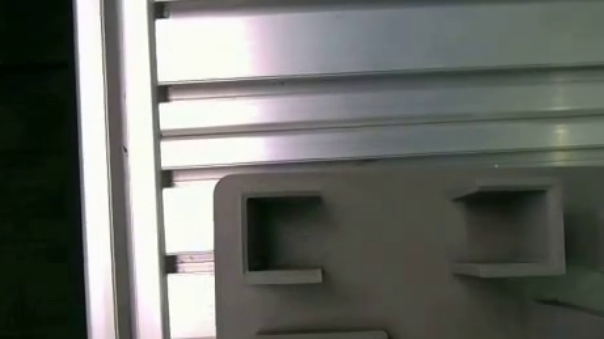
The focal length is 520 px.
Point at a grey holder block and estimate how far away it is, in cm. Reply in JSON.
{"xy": [512, 237], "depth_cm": 23.3}
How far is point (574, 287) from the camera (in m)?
0.238
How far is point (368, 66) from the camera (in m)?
0.244
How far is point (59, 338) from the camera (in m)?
1.063
